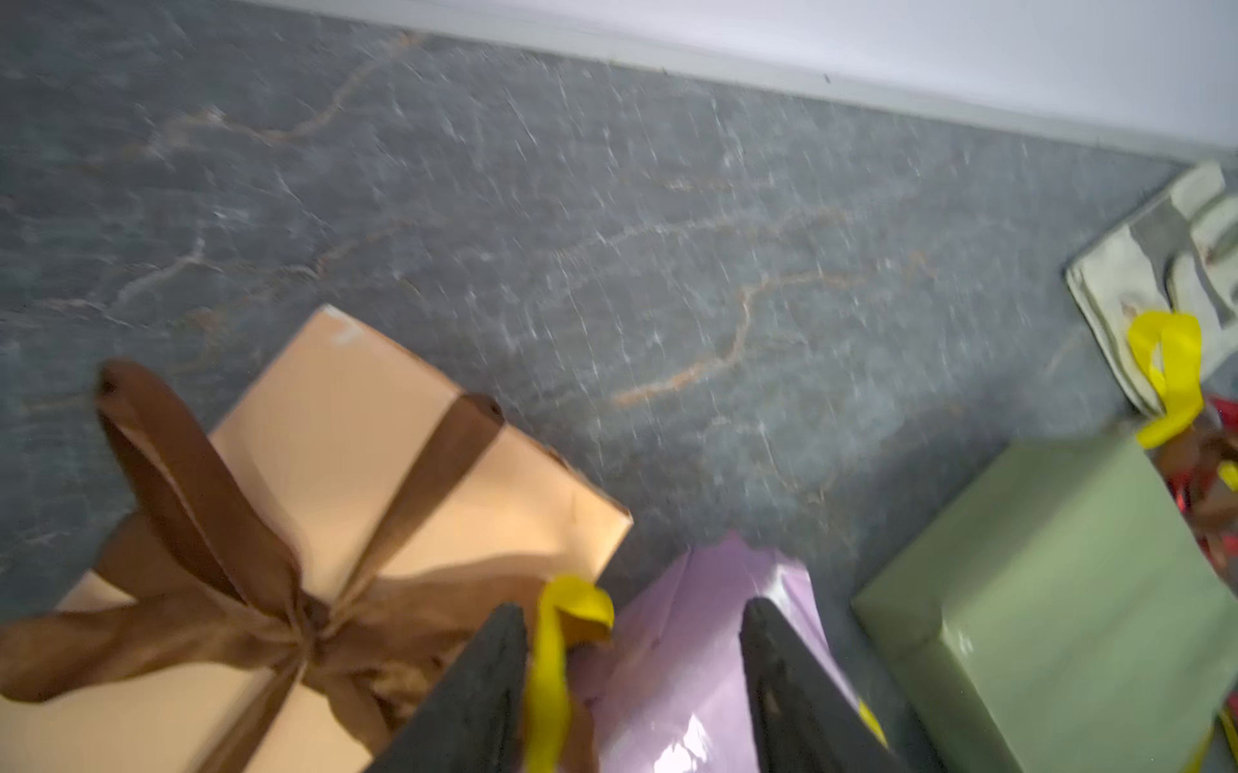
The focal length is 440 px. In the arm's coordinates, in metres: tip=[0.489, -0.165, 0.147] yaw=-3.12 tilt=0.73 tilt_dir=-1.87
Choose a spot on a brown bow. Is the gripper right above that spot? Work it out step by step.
Brown bow: pixel (300, 623)
Where the gripper would land: (582, 576)
Error right in the image ≈ -0.081 m
Error up in the image ≈ -0.008 m
Image right, in the arm's axes = (cos(yaw), sin(yaw)) = (cos(-3.12), sin(-3.12)) = (-1.000, -0.022)
Image up, in the arm's axes = (-sin(yaw), cos(yaw)) = (0.022, -1.000)
Move = error right × image right + error up × image up = -0.081 × (-1.000, -0.022) + (-0.008) × (0.022, -1.000) = (0.081, 0.010) m
New position = tip + move = (0.489, -0.165) + (0.081, 0.010) = (0.570, -0.155) m
Distance to move = √(0.081² + 0.010²) = 0.082 m
Lined up (within 0.02 m)? 0.082 ≥ 0.02, so no
